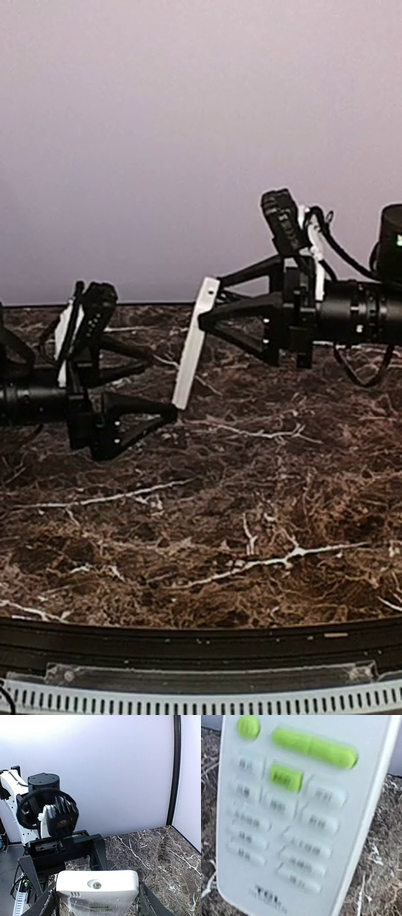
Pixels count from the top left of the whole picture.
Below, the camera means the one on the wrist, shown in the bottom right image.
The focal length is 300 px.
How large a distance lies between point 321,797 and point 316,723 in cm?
2.2

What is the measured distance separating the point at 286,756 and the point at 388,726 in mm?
31

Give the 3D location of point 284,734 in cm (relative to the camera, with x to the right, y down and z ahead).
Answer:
(-0.5, -2.3, 8.5)

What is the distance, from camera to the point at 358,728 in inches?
2.97

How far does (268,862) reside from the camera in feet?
0.361

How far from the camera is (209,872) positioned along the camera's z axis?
0.450 metres

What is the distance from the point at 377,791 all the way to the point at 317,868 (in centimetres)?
3.4

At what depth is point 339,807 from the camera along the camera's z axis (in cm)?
8.7

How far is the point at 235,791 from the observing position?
0.104 meters

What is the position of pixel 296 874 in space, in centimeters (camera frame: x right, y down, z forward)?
(-0.2, 2.1, 10.7)

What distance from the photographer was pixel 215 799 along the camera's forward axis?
22.75 inches

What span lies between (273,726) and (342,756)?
23 mm

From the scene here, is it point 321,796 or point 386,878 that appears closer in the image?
point 321,796

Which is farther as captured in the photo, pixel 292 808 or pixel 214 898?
pixel 214 898

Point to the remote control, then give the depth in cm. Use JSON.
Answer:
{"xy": [307, 741], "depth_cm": 8.2}

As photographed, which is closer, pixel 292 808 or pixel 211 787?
pixel 292 808

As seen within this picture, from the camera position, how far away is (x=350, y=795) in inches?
3.32

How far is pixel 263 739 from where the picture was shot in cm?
9.0
